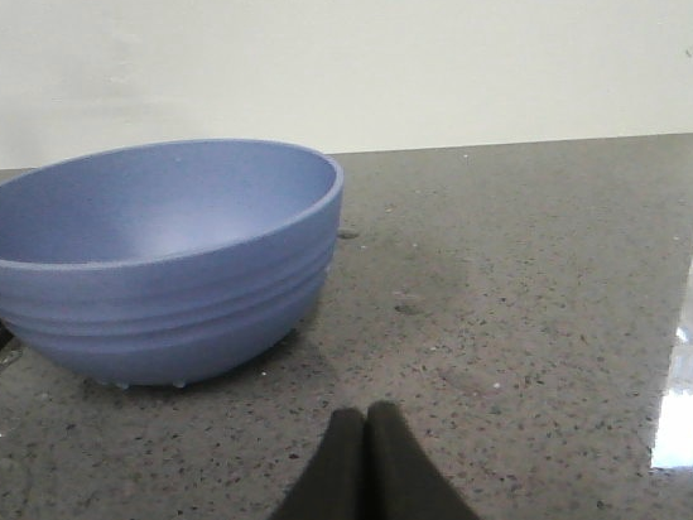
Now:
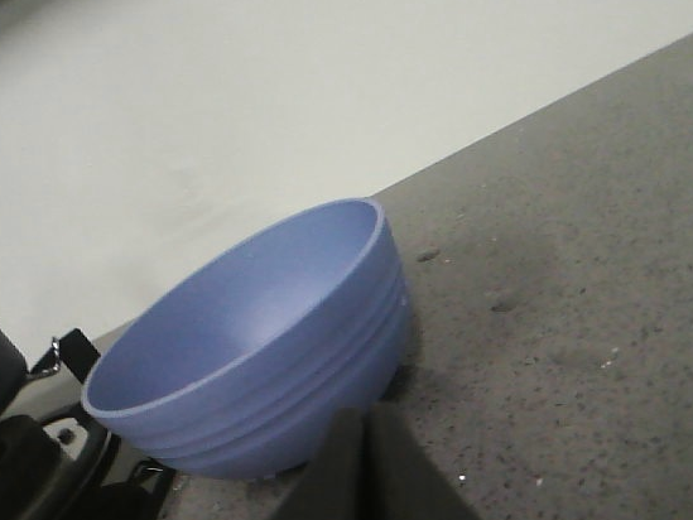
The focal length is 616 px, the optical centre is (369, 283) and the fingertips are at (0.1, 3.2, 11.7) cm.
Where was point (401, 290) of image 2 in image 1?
[329, 258]
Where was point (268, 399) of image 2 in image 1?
[166, 309]
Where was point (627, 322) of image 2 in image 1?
[515, 365]
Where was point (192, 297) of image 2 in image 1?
[96, 175]
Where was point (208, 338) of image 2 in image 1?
[97, 224]
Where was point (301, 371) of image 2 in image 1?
[210, 294]
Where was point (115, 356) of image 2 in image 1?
out of view
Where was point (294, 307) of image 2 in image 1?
[208, 230]
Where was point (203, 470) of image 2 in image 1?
[59, 354]
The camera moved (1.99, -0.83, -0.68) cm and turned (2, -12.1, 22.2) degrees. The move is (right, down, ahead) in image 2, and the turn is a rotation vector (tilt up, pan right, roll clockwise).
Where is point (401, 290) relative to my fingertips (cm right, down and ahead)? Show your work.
In image 1: (329, 258)
Lens distortion: small
Without the rotation = (329, 258) rotated by (-2, 12.1, -22.2) degrees = (454, 271)
Shift in x = 454 - 401 = 53 px
Pixels from centre = 454 - 369 = 85 px
Depth = (focal length × move right - pixels from centre × move ahead) / shift = (616 × 1.99 - 85 × (-0.68)) / 53 = (1225.84 - (-57.8)) / 53 = 1283.64 / 53 = 24.2 cm
Right of the camera = (x - centre x) × depth / focal length = (401 - 369) × 24.2 / 616 = 1.3 cm
Down from the camera = (y - centre y) × depth / focal length = (290 - 283) × 24.2 / 616 = 0.3 cm
From the fingertips = (right, down, depth) - fingertips = (1.3, 0.3, 24.2) - (0.1, 3.2, 11.7) = (1.2, -2.9, 12.5) cm
Between the fingers? no
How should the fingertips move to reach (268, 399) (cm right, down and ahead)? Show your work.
In image 1: (166, 309)
Lens distortion: small
Without the rotation = (166, 309) rotated by (-2, 12.1, -22.2) degrees = (327, 376)
Shift in x = 327 - 268 = 59 px
Pixels from centre = 327 - 369 = -42 px
Depth = (focal length × move right - pixels from centre × move ahead) / shift = (616 × 1.99 - (-42) × (-0.68)) / 59 = (1225.84 - 28.56) / 59 = 1197.28 / 59 = 20.3 cm
Right of the camera = (x - centre x) × depth / focal length = (268 - 369) × 20.3 / 616 = -3.3 cm
Down from the camera = (y - centre y) × depth / focal length = (399 - 283) × 20.3 / 616 = 3.8 cm
From the fingertips = (right, down, depth) - fingertips = (-3.3, 3.8, 20.3) - (0.1, 3.2, 11.7) = (-3.4, 0.6, 8.6) cm
Between the fingers? no
